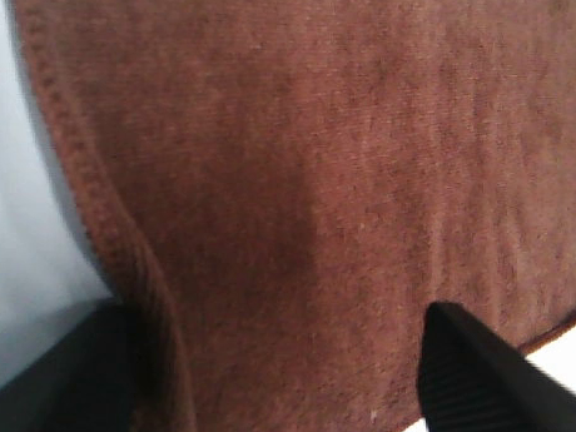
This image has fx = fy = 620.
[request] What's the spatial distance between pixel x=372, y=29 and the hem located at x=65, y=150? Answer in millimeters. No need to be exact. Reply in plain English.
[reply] They're about 95 millimetres apart.
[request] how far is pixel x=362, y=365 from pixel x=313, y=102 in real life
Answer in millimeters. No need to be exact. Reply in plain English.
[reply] Straight line: 77 millimetres.
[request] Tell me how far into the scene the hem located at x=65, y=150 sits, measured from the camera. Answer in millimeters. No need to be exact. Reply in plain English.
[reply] 114 millimetres from the camera.
